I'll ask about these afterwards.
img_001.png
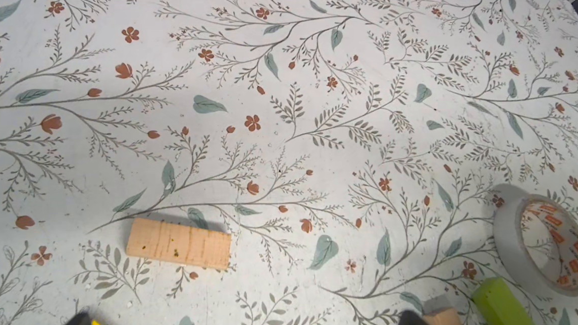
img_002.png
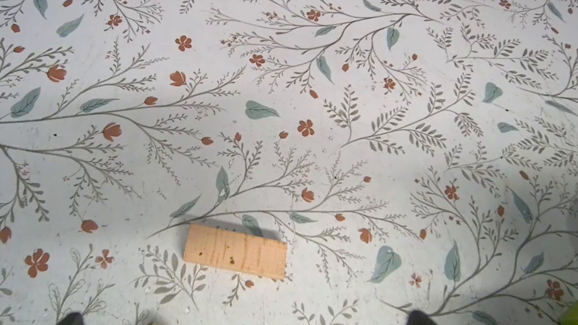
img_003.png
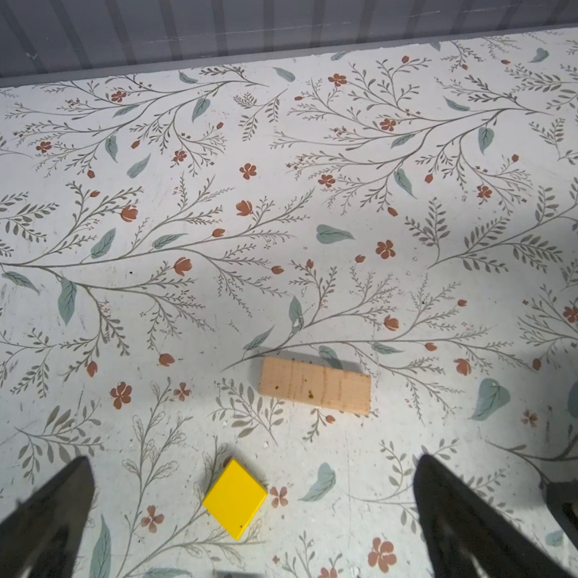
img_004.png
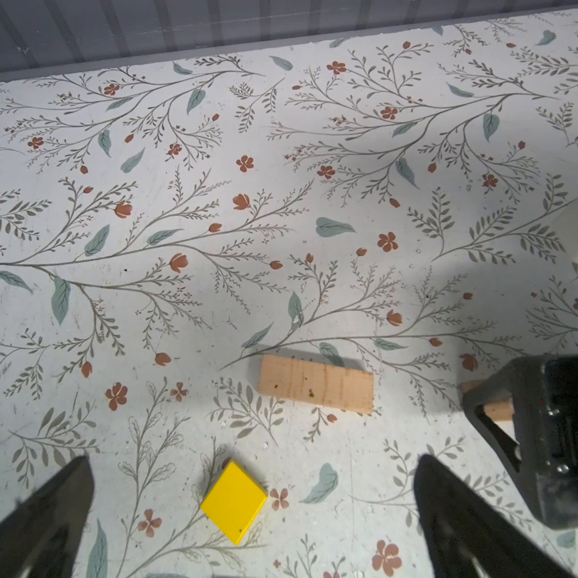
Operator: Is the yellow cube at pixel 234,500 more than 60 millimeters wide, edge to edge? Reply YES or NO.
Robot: NO
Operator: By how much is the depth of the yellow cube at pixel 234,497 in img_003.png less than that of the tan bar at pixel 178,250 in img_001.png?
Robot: 50 millimeters
